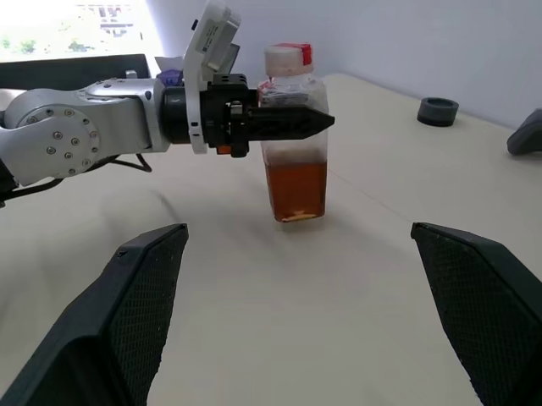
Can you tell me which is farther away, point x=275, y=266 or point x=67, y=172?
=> point x=275, y=266
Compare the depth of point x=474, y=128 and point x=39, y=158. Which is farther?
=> point x=474, y=128
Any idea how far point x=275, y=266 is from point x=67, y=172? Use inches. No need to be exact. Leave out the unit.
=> 7
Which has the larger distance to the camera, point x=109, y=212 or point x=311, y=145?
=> point x=109, y=212
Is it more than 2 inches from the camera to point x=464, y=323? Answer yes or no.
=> Yes
